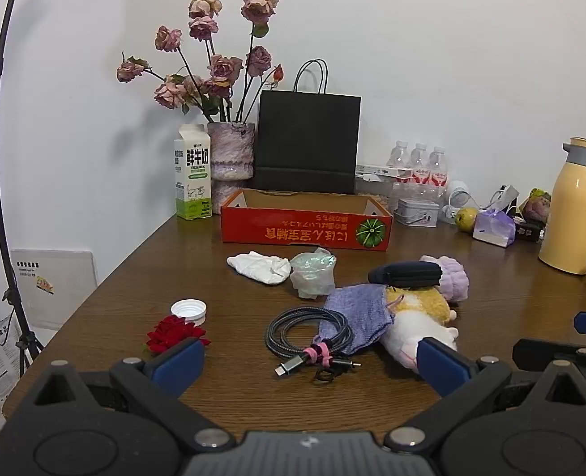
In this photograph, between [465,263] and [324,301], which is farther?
[465,263]

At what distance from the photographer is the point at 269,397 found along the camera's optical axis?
0.853 ft

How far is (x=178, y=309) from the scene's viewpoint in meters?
0.359

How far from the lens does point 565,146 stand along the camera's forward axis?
57.1 cm

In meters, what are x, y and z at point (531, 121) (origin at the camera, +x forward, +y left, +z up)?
(0.917, -0.839, 0.434)

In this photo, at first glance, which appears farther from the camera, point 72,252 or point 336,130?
point 72,252

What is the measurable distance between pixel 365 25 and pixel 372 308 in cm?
86.8

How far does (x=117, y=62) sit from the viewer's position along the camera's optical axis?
2.683ft

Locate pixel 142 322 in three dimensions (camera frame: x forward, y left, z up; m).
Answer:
(0.358, 0.179, -0.097)

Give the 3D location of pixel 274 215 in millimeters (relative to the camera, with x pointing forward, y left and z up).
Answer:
(618, 35, 42)

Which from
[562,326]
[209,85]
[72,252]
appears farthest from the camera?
[72,252]

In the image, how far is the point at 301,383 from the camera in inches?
10.97

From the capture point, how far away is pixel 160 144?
0.906 meters

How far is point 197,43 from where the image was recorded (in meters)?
0.823

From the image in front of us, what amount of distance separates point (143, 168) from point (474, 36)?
112.9 cm

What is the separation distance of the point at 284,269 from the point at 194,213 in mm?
401

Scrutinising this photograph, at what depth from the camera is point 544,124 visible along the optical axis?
919mm

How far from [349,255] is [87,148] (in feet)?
2.843

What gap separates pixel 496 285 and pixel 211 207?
66.9cm

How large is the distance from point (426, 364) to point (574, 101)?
1.436 m

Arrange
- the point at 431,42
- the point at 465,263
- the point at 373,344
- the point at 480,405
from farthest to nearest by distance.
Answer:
the point at 431,42 > the point at 465,263 > the point at 373,344 > the point at 480,405

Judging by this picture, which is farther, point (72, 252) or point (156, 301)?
point (72, 252)

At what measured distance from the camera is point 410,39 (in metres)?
0.839
